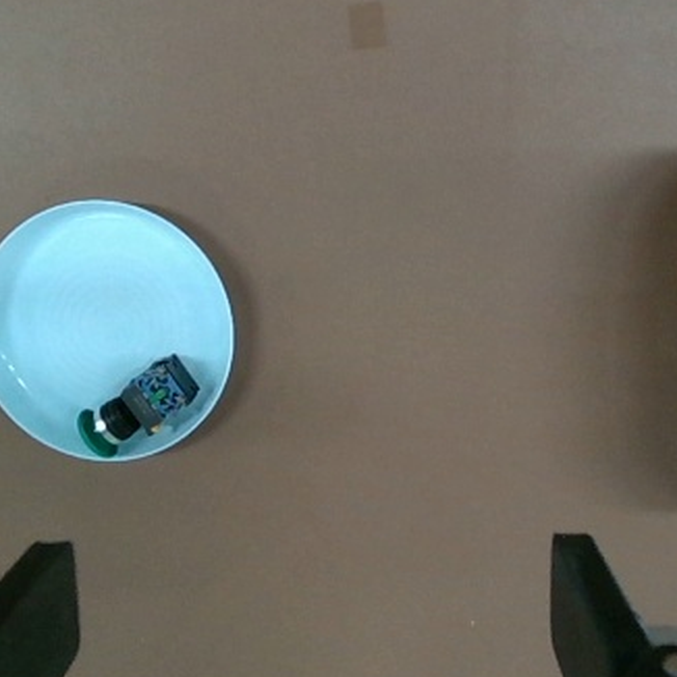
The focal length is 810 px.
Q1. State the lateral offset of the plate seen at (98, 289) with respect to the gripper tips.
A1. 0.183 metres to the left.

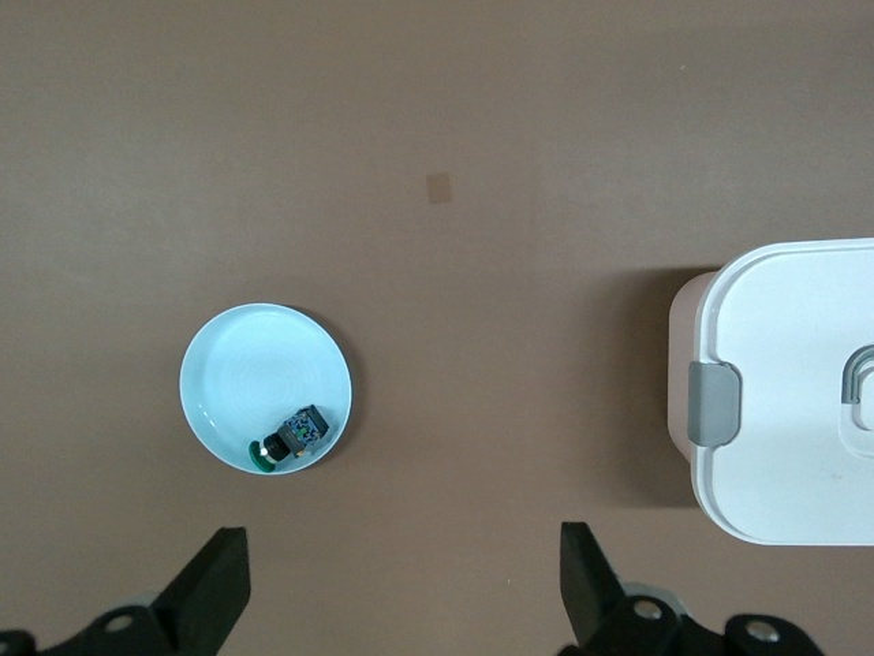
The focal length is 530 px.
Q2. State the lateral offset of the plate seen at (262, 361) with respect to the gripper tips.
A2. 0.183 metres to the left.

